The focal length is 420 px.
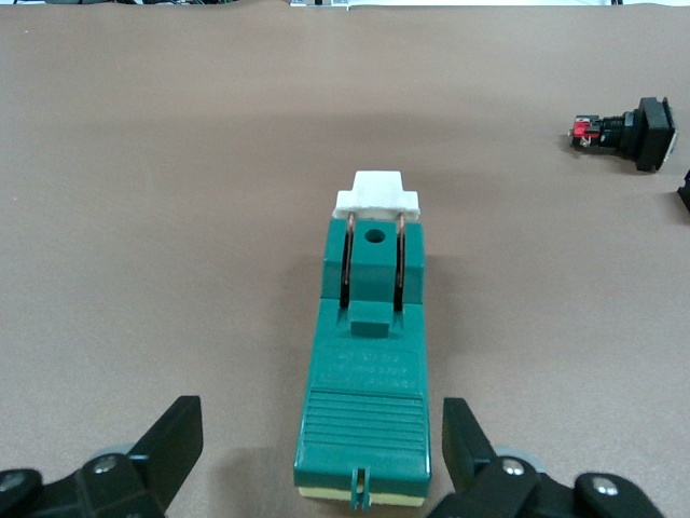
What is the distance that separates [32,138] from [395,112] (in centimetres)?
29.6

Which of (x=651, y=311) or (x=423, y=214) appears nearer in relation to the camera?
(x=651, y=311)

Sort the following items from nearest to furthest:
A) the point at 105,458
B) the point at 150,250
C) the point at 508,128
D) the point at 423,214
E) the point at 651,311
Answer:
the point at 105,458 < the point at 651,311 < the point at 150,250 < the point at 423,214 < the point at 508,128

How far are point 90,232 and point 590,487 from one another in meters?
0.273

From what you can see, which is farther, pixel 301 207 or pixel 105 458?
pixel 301 207

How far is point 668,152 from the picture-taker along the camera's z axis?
286 mm

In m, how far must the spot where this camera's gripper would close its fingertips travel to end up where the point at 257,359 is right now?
0.044

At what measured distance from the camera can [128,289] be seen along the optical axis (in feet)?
0.720

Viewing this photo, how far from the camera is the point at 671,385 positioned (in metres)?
0.180

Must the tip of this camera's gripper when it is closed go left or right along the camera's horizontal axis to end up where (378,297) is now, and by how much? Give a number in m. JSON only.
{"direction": "right", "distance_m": 0.023}

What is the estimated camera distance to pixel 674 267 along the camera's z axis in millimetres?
230

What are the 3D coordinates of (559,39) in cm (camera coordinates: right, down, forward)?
(24.9, -26.5, 49.0)

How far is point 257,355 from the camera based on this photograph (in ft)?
0.627

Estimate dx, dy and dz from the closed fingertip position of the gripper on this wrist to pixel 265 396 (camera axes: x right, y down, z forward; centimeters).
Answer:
(-2.5, -0.6, 1.2)

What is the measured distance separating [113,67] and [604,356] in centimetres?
50.4

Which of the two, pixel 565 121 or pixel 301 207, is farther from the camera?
pixel 565 121

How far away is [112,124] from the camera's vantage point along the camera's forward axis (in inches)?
13.66

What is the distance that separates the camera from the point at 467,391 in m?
0.179

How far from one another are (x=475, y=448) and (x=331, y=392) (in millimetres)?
51

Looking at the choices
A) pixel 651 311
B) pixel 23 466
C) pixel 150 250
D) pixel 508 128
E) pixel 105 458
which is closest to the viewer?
pixel 105 458

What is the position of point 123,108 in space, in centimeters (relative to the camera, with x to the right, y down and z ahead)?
(-20.0, -13.8, 36.8)

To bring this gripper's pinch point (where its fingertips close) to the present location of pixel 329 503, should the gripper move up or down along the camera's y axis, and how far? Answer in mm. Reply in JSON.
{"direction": "down", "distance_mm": 23}

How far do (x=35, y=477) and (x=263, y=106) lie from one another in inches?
12.91

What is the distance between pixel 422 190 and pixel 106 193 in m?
0.213

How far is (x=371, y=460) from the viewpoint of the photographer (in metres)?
0.131

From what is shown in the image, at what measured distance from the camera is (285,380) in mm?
182

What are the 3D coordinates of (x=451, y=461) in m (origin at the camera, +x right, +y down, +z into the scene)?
(0.034, 0.065, 0.137)
